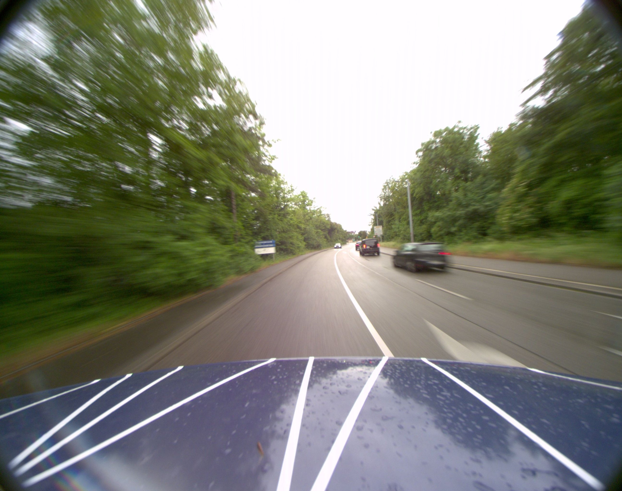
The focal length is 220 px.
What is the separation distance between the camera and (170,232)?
223 inches

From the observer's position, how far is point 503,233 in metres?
16.6

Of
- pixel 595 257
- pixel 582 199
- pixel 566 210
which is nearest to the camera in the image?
pixel 595 257

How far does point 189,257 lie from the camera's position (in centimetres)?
601

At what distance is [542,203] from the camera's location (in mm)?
13875

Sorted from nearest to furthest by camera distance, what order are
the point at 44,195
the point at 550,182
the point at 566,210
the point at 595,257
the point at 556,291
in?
the point at 44,195, the point at 556,291, the point at 595,257, the point at 566,210, the point at 550,182

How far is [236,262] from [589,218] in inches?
770

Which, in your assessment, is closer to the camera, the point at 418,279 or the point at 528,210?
the point at 418,279

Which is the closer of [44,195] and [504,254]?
[44,195]

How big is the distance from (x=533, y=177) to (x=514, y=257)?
6.27m

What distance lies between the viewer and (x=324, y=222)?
68.0 metres

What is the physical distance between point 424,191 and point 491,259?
18.5 metres

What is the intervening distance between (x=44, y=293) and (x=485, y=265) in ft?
53.4

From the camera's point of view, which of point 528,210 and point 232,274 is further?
point 528,210

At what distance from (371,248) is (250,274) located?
1434cm

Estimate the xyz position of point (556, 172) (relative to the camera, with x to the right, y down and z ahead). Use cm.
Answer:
(1488, -462, 1332)

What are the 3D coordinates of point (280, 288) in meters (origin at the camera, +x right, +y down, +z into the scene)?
(-1.25, 1.61, 8.73)

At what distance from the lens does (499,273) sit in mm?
9291

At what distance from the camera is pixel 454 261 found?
9.02m

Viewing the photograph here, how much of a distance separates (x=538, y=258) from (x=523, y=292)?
210 inches

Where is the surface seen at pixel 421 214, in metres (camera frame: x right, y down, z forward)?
(16.59, -5.04, 33.18)

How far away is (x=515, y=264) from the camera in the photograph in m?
11.0

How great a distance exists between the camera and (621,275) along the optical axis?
7098 millimetres
